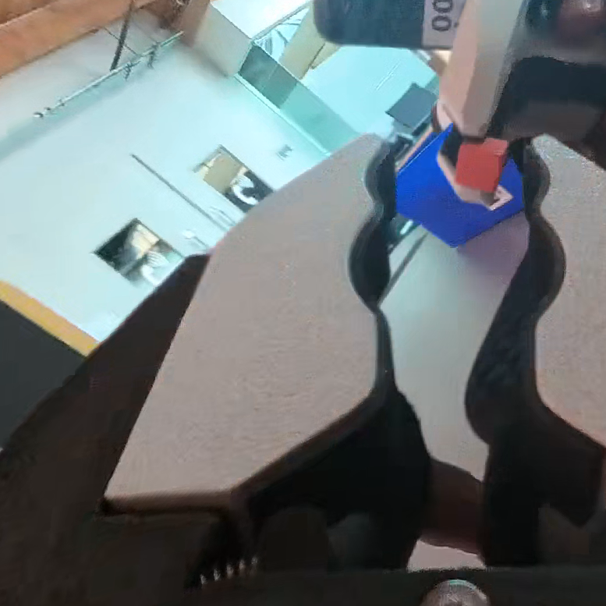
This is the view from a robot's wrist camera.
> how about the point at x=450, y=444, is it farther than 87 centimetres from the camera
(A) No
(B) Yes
A
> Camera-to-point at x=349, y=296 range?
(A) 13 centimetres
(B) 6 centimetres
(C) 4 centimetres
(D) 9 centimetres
D
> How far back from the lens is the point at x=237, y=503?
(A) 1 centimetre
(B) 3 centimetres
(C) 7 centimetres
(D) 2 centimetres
C
